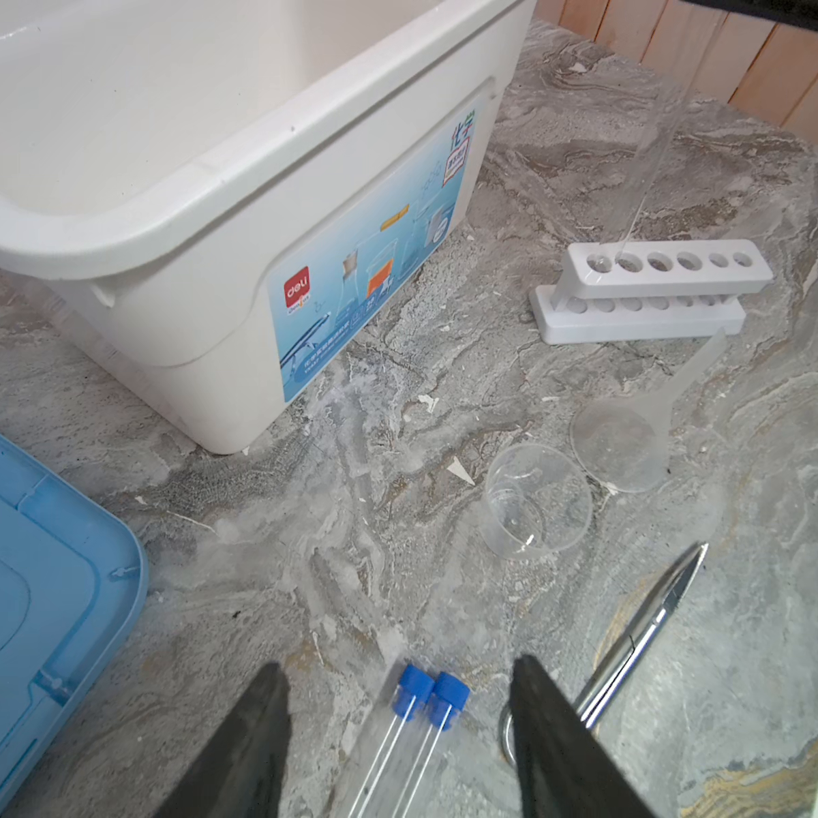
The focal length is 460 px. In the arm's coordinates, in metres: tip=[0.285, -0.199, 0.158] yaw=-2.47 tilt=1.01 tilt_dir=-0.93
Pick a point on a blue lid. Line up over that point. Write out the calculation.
Blue lid: at (413, 686)
Where the gripper would land: (380, 706)
Offset right in the image ~ 0.015 m
Offset up in the image ~ 0.007 m
Image right, in the arm's axes = (cos(yaw), sin(yaw)) = (cos(-2.47), sin(-2.47)) = (-0.783, -0.622)
Image up, in the arm's axes = (-sin(yaw), cos(yaw)) = (0.622, -0.783)
Move = offset right * image right + offset up * image up = 0.015 * (-0.783, -0.622) + 0.007 * (0.622, -0.783) = (-0.007, -0.015) m
Goal = tip + move = (0.285, -0.199) + (-0.007, -0.015) = (0.278, -0.214) m
Length of the move = sqrt((-0.007)**2 + (-0.015)**2) = 0.017 m
Lined up already (within 0.02 m)? 0.017 < 0.02, so yes
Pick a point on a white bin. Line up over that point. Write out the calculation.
White bin: at (213, 163)
Where the gripper would land: (380, 706)
Offset right in the image ~ -0.051 m
Offset up in the image ~ 0.119 m
Image right, in the arm's axes = (cos(yaw), sin(yaw)) = (cos(-2.47), sin(-2.47)) = (-0.783, -0.622)
Image up, in the arm's axes = (-sin(yaw), cos(yaw)) = (0.622, -0.783)
Move = offset right * image right + offset up * image up = -0.051 * (-0.783, -0.622) + 0.119 * (0.622, -0.783) = (0.114, -0.061) m
Goal = tip + move = (0.285, -0.199) + (0.114, -0.061) = (0.399, -0.260) m
Length of the move = sqrt(0.114**2 + (-0.061)**2) = 0.129 m
Lined up already (within 0.02 m)? 0.129 >= 0.02, so no
